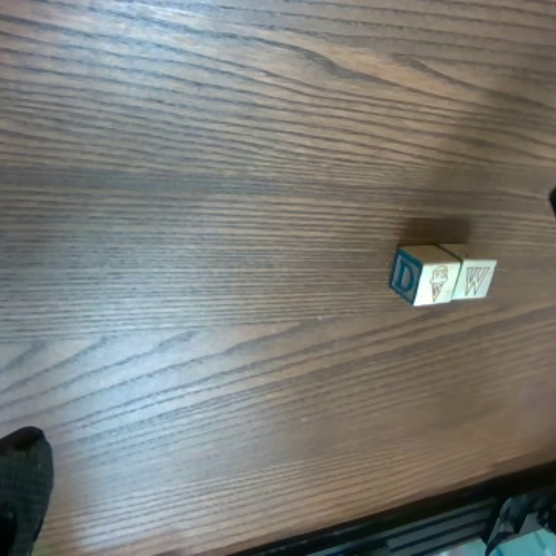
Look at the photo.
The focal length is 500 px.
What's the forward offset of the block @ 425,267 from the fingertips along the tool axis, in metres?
0.207

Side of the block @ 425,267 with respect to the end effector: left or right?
right

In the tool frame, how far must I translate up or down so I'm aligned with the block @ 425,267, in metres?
down by 0.056

